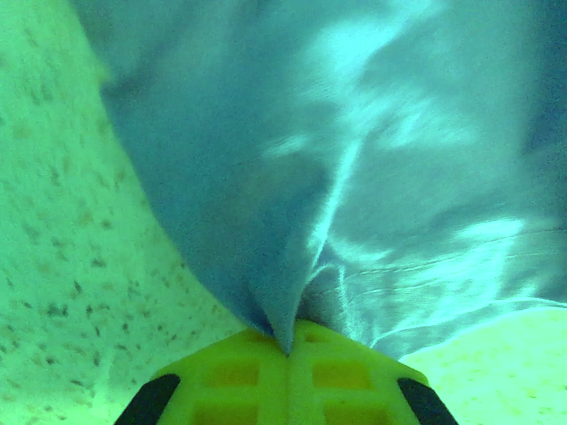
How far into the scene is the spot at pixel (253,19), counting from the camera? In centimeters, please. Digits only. 8.5
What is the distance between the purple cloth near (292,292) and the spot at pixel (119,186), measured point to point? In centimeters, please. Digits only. 5.3
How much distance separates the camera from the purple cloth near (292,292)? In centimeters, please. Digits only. 9.1
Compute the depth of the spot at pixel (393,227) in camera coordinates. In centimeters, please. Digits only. 10.0
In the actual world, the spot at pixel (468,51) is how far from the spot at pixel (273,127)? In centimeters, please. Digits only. 5.8
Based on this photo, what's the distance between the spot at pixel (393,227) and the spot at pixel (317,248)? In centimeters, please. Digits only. 2.4
